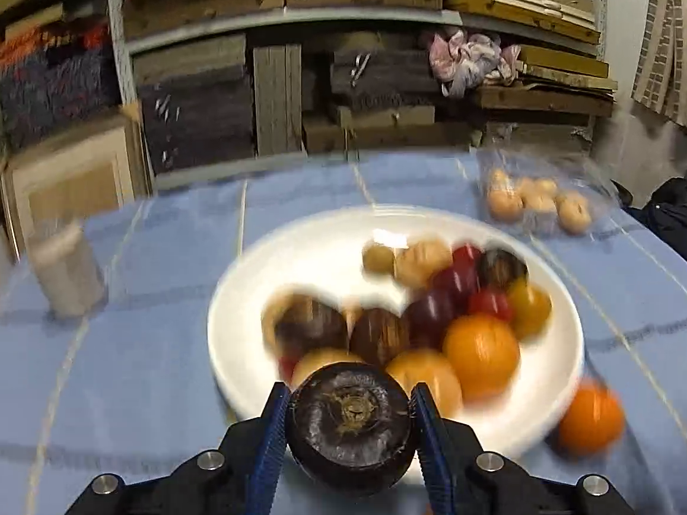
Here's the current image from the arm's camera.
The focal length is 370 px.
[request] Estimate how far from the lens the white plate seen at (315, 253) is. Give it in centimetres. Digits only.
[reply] 31.8
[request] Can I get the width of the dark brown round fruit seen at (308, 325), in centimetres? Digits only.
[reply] 3.9
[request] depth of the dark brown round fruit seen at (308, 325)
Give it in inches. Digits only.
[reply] 7.6
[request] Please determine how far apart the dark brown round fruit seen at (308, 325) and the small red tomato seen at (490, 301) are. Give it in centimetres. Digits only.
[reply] 11.6
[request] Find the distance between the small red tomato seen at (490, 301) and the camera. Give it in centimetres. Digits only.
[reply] 22.2
